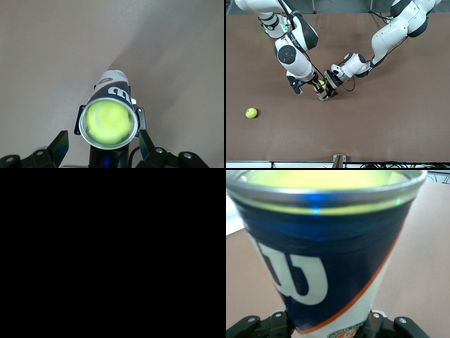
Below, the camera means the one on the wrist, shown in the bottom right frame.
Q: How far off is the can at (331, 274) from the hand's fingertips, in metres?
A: Distance from the claw tips to the can at (331, 274) is estimated at 0.114 metres.
